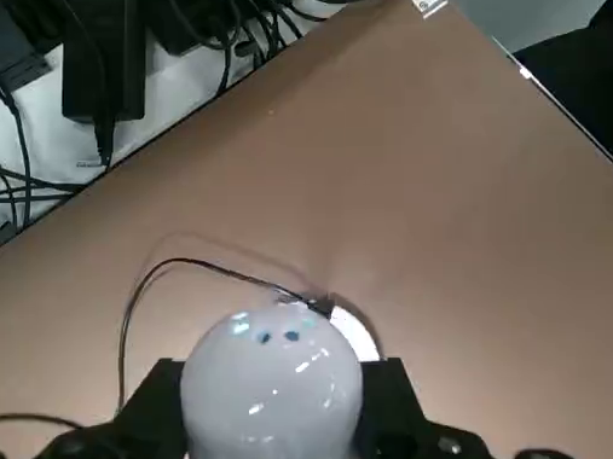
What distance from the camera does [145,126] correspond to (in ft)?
1.788

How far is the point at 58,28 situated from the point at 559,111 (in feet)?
2.035

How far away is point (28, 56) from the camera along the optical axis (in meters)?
0.519

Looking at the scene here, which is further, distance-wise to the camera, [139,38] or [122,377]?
[139,38]

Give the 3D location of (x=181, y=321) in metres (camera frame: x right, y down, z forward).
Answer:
(-0.128, 0.095, 0.483)

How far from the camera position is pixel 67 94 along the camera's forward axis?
509mm

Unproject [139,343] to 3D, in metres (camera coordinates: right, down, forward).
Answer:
(-0.169, 0.116, 0.474)

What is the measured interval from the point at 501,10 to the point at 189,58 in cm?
134.6

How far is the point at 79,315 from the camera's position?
476mm

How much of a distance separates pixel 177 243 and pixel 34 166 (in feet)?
0.617

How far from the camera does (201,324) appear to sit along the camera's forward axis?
0.483 metres

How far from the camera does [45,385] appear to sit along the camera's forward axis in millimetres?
457

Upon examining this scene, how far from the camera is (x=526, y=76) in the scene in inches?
23.20

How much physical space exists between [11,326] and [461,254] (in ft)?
1.568

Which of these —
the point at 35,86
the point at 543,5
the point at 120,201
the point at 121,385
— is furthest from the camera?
the point at 543,5

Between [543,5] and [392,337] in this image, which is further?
[543,5]

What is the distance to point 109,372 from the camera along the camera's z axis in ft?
1.524

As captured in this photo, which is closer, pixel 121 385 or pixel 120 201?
pixel 121 385

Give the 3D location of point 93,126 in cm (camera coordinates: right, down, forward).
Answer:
(-24.6, -12.0, 53.9)

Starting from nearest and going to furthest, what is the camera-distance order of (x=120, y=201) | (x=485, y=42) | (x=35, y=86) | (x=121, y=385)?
(x=121, y=385), (x=120, y=201), (x=35, y=86), (x=485, y=42)

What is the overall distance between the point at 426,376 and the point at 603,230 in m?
0.278

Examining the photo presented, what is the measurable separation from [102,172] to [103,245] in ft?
0.289

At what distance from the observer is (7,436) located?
0.443 metres
